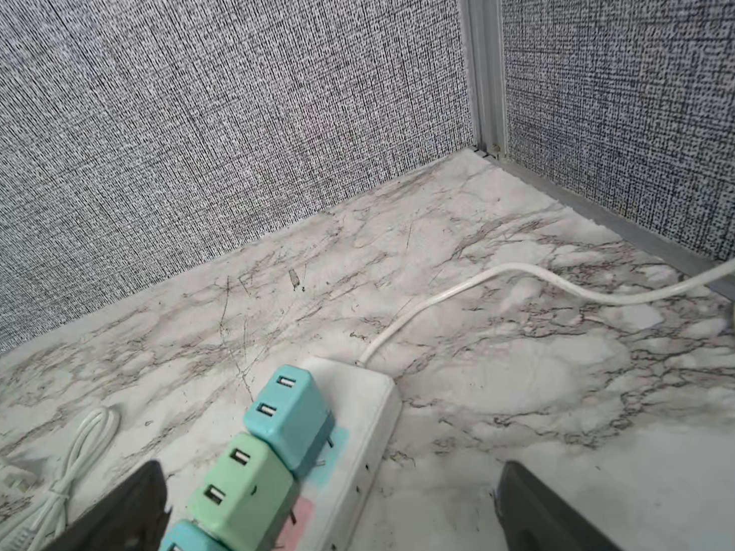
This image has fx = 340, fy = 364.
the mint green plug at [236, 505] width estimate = 41 mm
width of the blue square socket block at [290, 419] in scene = 49 mm
